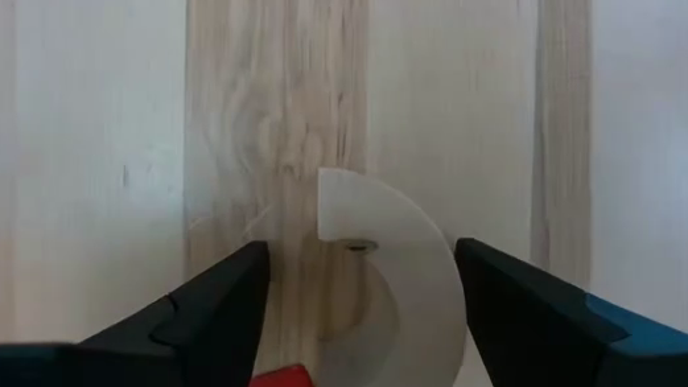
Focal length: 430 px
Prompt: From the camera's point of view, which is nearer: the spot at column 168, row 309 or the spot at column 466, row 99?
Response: The spot at column 168, row 309

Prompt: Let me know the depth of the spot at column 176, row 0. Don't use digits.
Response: Four inches

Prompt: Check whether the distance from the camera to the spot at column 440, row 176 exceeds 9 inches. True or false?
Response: False

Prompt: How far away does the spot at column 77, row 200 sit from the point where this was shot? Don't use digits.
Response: Four inches

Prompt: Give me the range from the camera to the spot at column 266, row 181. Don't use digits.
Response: Four inches

